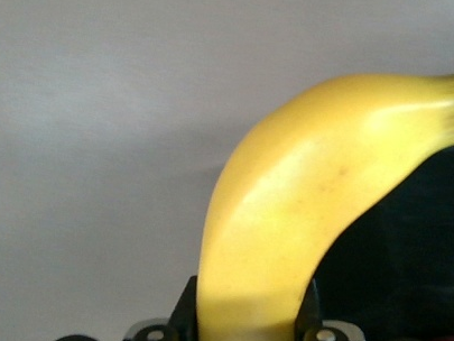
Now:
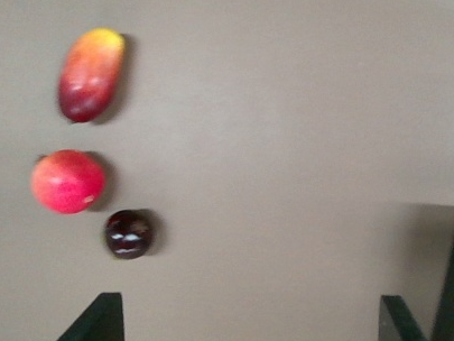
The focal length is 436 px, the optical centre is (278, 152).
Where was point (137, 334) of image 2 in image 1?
out of view
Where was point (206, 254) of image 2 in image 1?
out of view
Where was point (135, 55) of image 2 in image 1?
out of view
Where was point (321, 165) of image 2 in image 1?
[73, 149]
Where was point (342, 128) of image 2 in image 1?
[85, 78]
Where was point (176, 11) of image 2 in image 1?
out of view
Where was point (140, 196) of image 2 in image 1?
out of view
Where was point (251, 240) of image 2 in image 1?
[14, 294]
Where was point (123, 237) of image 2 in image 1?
out of view
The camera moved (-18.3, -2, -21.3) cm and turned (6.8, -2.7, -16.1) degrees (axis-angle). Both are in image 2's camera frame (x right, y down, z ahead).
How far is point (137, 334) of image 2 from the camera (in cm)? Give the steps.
In image 1: out of view, so can't triangulate
Depth by eye ≈ 56.8 cm
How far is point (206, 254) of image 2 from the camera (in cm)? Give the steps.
In image 1: out of view, so can't triangulate
Depth by eye ≈ 55.2 cm
